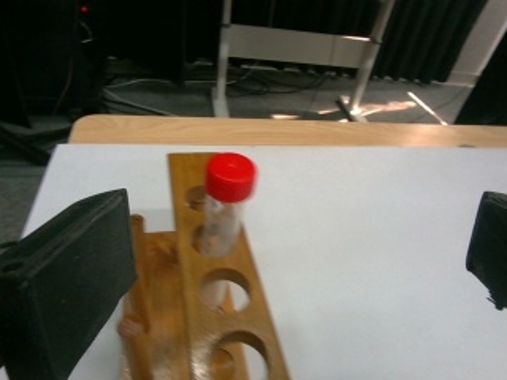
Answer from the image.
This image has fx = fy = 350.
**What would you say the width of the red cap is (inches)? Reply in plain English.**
About 0.7 inches across.

